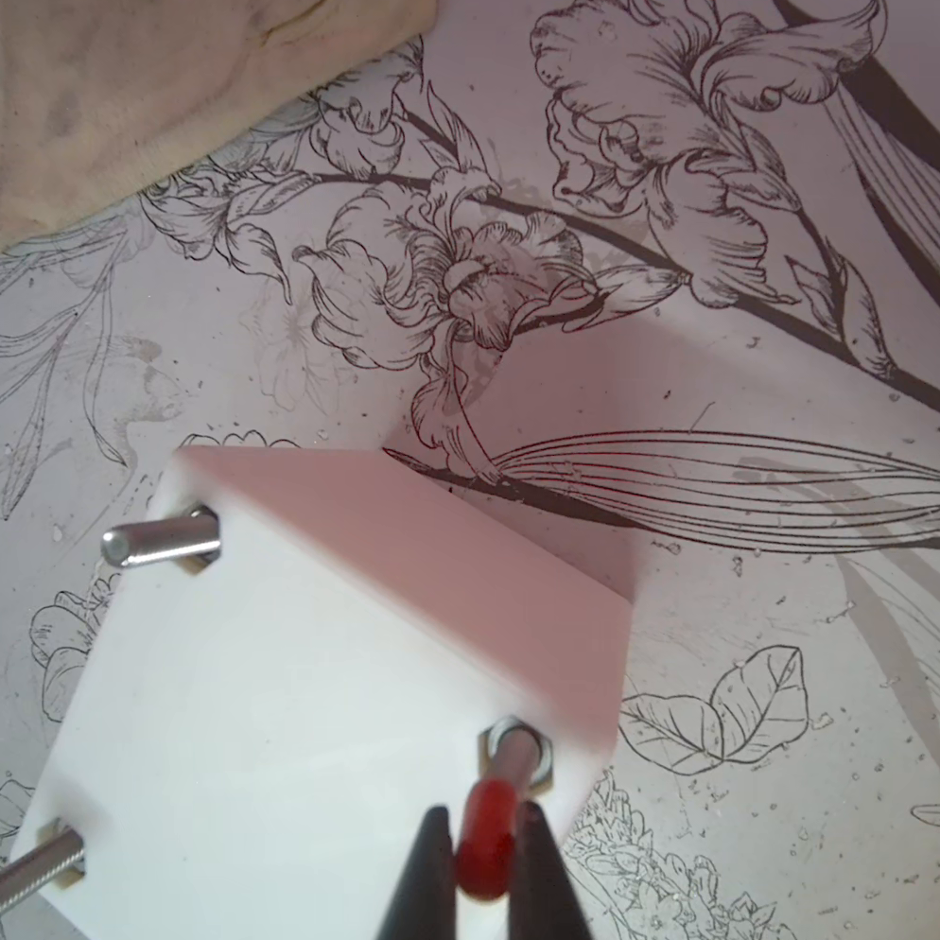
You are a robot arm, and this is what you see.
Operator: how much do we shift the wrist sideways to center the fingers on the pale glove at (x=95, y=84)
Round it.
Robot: About 16 cm to the left.
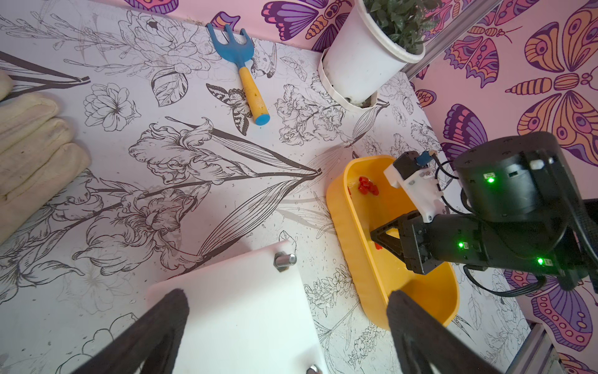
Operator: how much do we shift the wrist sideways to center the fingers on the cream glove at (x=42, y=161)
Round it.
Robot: About 24 cm to the left.
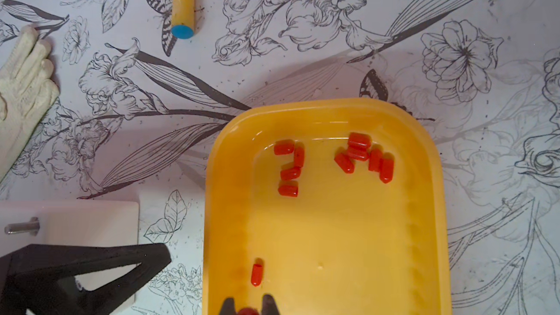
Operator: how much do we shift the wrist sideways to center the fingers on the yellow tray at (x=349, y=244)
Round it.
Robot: About 9 cm to the right.
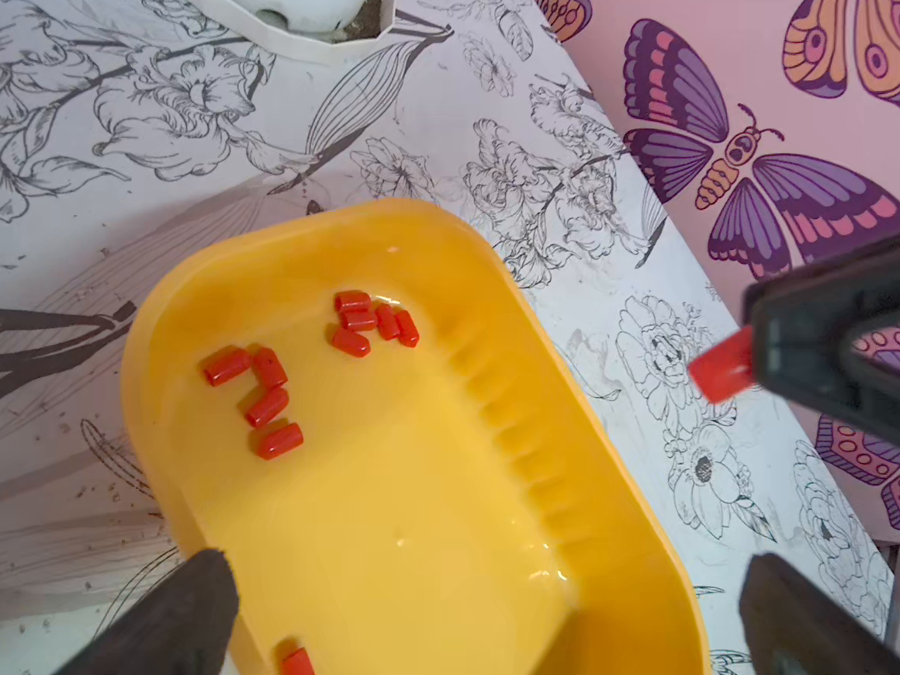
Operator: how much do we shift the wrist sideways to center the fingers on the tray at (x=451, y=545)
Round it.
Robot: About 2 cm to the left.
